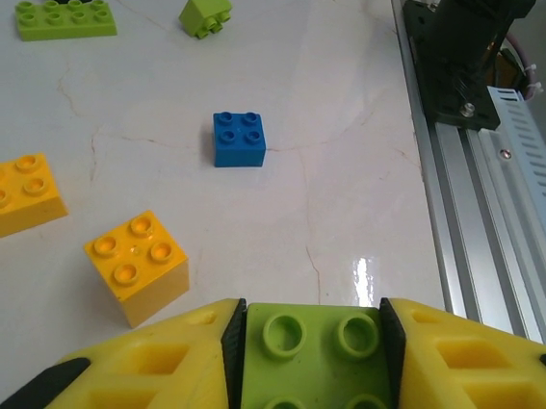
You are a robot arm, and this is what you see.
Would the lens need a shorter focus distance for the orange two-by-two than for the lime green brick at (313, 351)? no
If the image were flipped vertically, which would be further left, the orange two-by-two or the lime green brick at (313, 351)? the orange two-by-two
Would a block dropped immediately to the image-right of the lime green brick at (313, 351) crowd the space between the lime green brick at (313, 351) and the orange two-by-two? no
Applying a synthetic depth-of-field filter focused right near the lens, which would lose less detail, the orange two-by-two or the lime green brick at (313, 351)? the lime green brick
